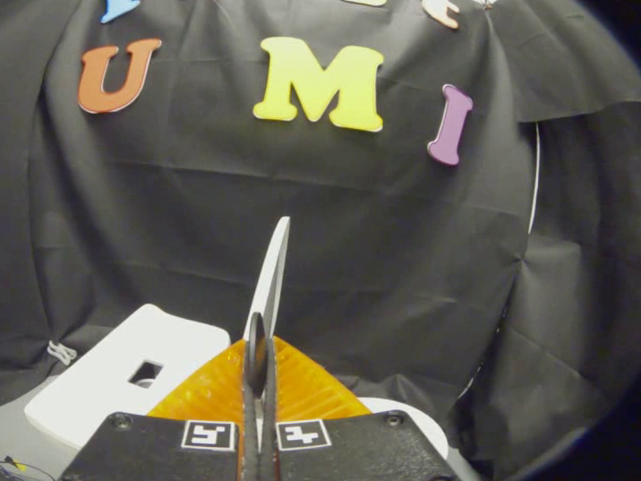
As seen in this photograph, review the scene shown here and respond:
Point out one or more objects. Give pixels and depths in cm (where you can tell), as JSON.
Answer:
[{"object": "thin white toilet lid", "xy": [271, 278]}, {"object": "white cistern block", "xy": [112, 385], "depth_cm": 24.4}]

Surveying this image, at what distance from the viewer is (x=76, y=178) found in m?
0.724

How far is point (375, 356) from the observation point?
1.117 metres

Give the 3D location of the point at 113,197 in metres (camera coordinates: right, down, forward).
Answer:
(-0.732, -0.174, 0.826)

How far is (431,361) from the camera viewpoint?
1087mm

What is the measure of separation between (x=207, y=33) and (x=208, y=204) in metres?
0.701

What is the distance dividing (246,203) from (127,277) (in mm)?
603

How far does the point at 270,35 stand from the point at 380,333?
4.248 feet

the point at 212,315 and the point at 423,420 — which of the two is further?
the point at 212,315

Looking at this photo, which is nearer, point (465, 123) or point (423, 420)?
point (423, 420)

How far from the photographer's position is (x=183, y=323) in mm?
461

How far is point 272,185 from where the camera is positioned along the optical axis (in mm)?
867

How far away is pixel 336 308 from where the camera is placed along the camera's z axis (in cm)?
104.0

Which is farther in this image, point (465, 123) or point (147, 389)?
point (465, 123)

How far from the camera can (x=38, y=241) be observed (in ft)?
2.278

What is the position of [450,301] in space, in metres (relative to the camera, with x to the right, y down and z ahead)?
(0.518, 0.270, 1.020)

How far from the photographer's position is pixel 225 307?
3.300 ft

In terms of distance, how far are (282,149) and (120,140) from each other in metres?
0.573
